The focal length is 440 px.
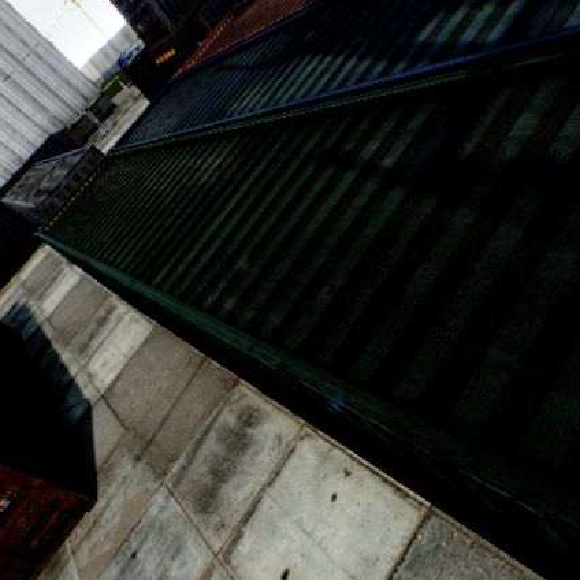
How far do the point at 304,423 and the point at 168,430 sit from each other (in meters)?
3.03

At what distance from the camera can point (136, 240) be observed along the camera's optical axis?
230 inches

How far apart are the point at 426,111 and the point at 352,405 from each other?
98.6 inches

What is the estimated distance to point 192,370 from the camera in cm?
850

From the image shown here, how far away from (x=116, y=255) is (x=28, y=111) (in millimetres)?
37321

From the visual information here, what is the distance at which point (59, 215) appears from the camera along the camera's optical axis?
10.3 m

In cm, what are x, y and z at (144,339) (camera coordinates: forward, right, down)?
(1051, -355, 125)

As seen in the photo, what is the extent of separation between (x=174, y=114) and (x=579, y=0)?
25.1 feet

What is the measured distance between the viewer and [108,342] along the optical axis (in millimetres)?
11644

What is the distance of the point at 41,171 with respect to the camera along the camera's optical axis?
19533 mm

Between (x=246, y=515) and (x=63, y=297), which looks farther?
(x=63, y=297)

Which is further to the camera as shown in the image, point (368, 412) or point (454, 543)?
point (454, 543)

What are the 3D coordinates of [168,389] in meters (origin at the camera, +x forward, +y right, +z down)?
(8.57, -2.42, 2.01)

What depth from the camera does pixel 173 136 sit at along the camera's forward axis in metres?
7.72

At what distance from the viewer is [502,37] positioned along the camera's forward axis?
349 centimetres

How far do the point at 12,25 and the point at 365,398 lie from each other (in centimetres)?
4451

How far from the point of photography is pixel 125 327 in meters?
11.6

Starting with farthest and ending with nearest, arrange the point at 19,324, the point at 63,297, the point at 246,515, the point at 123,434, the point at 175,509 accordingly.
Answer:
the point at 19,324 > the point at 63,297 > the point at 123,434 > the point at 175,509 > the point at 246,515

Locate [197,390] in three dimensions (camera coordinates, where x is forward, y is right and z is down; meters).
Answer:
(7.98, -1.72, 1.90)

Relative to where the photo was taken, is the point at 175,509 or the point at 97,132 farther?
the point at 97,132

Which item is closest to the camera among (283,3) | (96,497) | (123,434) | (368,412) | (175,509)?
(368,412)

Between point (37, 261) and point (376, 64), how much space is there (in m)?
23.6

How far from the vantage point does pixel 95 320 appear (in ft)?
43.4
